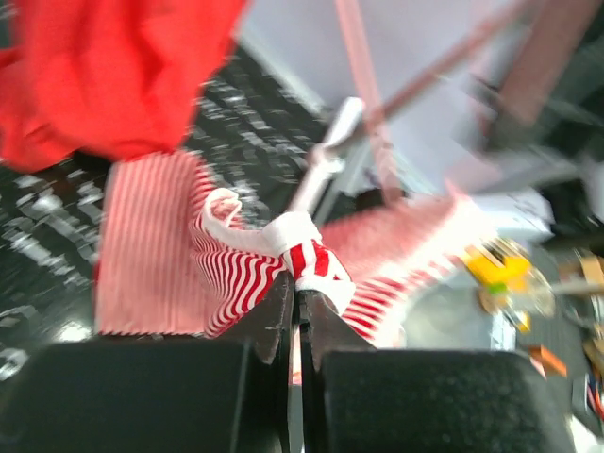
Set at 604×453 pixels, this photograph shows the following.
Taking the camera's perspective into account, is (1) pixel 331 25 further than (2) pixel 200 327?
Yes

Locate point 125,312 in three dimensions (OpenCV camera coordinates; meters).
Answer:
(-0.194, 0.091, 0.401)

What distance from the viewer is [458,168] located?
791 millimetres

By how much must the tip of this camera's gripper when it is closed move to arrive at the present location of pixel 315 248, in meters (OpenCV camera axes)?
(0.007, -0.012, -0.008)

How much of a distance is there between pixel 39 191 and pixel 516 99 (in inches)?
17.32

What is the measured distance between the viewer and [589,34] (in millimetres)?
159

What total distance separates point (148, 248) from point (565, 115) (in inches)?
16.11

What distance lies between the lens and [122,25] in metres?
0.34

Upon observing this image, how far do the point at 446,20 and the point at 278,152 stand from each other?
0.35 meters

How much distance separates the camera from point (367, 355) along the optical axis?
1.32 inches

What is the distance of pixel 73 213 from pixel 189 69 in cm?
21.4

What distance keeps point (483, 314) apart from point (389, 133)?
455 mm

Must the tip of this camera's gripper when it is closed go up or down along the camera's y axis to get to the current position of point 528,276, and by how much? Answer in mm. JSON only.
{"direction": "down", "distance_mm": 75}

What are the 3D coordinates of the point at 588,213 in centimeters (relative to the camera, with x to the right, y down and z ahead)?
(37.2, -2.1, 47.5)

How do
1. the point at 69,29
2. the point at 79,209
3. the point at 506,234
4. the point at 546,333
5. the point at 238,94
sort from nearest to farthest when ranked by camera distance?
1. the point at 69,29
2. the point at 79,209
3. the point at 506,234
4. the point at 238,94
5. the point at 546,333

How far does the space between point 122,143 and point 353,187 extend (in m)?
0.41

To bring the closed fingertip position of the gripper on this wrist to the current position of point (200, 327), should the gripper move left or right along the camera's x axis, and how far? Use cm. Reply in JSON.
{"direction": "left", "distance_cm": 12.1}

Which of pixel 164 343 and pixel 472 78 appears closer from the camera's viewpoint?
pixel 164 343

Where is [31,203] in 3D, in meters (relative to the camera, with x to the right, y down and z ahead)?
(-0.285, -0.028, 0.381)

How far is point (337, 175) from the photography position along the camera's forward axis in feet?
2.21

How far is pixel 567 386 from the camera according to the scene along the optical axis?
2.42 m

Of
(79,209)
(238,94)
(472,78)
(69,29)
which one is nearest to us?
(69,29)

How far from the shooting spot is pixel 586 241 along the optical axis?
0.48 metres

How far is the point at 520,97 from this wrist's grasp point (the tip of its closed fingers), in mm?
123

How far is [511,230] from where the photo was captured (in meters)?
0.49

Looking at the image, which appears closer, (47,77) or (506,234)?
(47,77)

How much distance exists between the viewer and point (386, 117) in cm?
52.1
